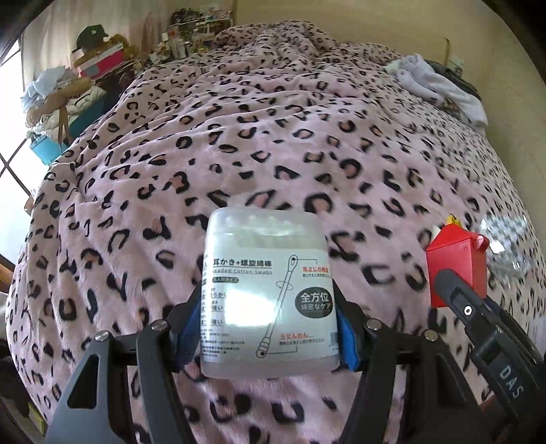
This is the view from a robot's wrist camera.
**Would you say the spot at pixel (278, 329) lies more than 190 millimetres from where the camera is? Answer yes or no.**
no

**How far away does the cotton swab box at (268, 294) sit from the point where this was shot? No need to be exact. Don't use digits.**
eighty-two millimetres

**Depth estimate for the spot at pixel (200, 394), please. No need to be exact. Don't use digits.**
one hundred forty-four millimetres

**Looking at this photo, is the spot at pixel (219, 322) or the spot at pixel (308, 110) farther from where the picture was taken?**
the spot at pixel (308, 110)

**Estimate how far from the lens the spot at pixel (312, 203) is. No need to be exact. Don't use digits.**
two hundred forty-two millimetres

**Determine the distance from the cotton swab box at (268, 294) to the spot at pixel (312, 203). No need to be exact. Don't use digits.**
one hundred seventy-seven millimetres

